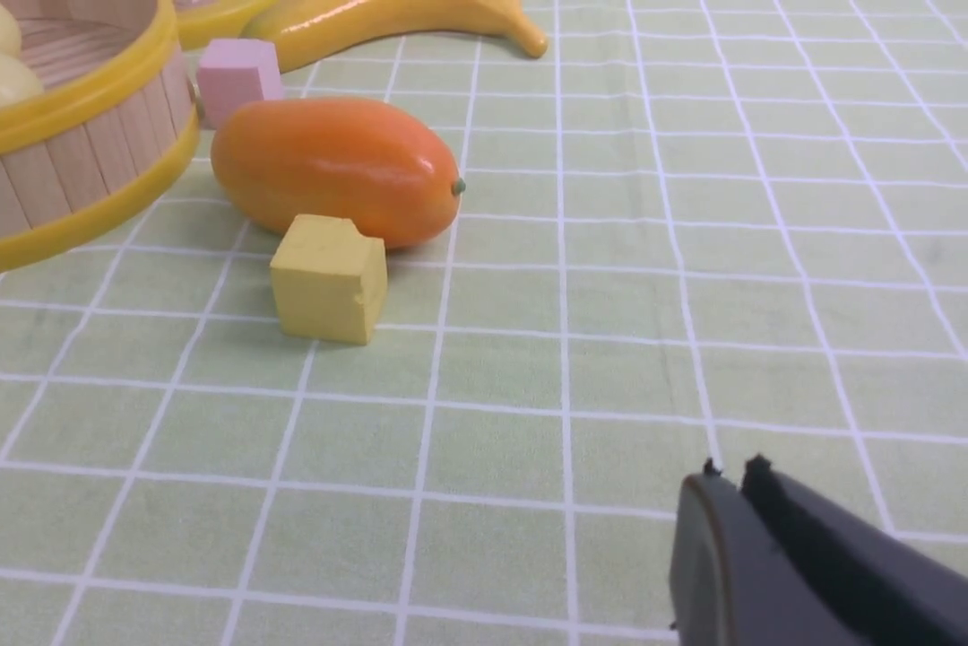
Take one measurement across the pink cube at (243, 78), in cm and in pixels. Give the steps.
Physical size ≈ 4.3 cm
Edges: (198, 87), (279, 71)
Size in the image = √((279 − 198)² + (87 − 71)²) = 83 px
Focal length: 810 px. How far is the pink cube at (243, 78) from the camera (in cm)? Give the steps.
Depth = focal length × physical size / size in the image = 810 × 4.3 / 83 = 42.0 cm
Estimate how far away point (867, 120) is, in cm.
41.7
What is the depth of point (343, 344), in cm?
31.4
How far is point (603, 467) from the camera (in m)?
0.266
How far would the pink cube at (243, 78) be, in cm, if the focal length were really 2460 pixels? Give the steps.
Depth = focal length × physical size / size in the image = 2460 × 4.3 / 83 = 127.4 cm
